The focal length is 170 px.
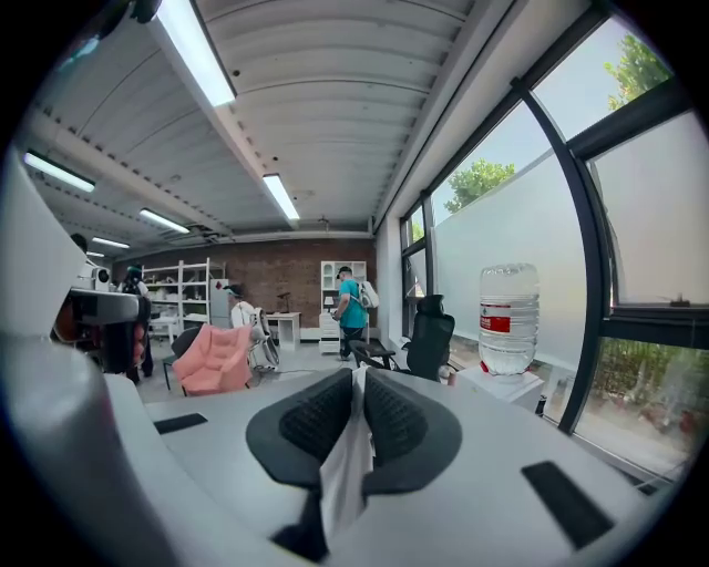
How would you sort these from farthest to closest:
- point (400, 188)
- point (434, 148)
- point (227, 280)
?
point (227, 280) → point (400, 188) → point (434, 148)

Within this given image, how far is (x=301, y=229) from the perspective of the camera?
4.050 m

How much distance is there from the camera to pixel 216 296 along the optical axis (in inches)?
128.96

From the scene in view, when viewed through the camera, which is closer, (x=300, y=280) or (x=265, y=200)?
(x=265, y=200)

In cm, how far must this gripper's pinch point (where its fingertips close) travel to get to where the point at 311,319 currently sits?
420.9

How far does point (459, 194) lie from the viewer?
155.0cm

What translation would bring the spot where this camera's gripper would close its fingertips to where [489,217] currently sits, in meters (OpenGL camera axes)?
(1.155, 0.643, -1.073)

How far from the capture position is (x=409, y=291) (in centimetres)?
311.4

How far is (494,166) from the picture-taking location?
100.4cm

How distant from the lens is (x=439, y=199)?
195.1cm

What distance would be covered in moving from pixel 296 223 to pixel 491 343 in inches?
167.47

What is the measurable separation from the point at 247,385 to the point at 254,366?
73.8cm

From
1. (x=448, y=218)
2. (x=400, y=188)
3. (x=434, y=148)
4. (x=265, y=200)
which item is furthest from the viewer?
(x=265, y=200)

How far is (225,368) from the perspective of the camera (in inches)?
48.83

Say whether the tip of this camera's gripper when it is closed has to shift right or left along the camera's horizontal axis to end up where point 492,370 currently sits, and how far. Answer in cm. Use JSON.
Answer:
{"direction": "right", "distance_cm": 57.8}

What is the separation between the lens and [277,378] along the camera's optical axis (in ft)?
7.373

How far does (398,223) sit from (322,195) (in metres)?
1.567

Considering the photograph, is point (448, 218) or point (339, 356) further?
point (339, 356)

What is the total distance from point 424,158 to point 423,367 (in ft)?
6.985

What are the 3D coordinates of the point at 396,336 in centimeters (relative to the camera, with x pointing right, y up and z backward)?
(76.7, -100.6, -318.6)

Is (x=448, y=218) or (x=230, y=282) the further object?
(x=230, y=282)

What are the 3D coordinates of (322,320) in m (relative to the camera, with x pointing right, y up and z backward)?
(-0.778, -0.805, -3.715)

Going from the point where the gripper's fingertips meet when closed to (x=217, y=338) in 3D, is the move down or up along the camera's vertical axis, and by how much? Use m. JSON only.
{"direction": "down", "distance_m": 0.578}

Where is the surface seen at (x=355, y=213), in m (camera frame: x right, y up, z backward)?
(-0.048, 1.641, -3.630)

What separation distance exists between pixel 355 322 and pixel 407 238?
1.887 meters

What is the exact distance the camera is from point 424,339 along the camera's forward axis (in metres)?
1.335

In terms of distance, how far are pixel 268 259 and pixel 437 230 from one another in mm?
3875
